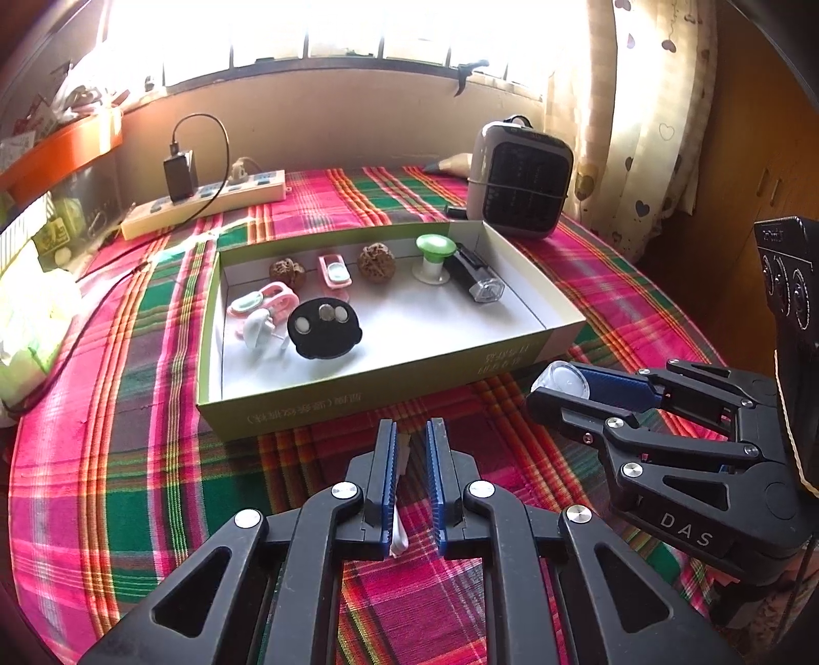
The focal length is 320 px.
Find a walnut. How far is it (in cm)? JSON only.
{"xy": [376, 262], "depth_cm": 23.2}
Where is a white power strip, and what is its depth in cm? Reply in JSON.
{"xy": [265, 187], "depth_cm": 34.1}
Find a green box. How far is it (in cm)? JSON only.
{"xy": [533, 308], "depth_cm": 24.5}
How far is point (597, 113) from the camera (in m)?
0.348
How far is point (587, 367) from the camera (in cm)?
14.7
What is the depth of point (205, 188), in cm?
34.2
